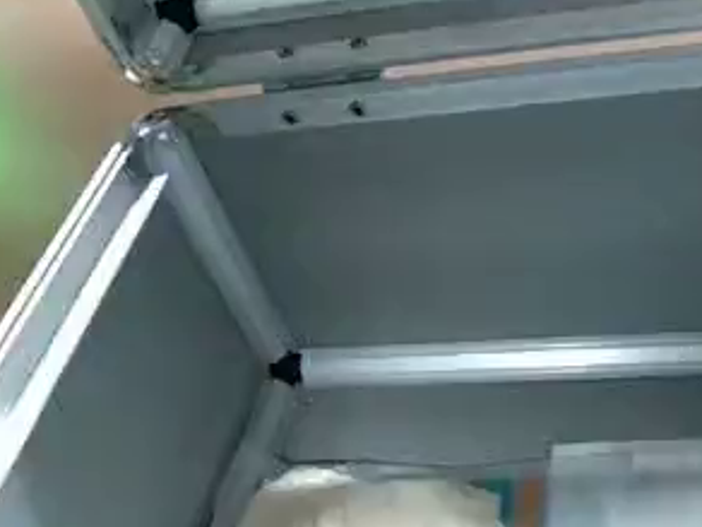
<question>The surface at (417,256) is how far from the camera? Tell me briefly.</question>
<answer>That's 30.0 centimetres.</answer>
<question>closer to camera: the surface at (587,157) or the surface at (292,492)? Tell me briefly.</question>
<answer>The surface at (587,157) is the nearer one.</answer>
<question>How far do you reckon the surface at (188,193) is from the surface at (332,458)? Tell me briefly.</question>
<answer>About 10.1 centimetres.</answer>
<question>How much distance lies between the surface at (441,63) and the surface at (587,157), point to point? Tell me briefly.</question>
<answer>My estimate is 4.9 centimetres.</answer>
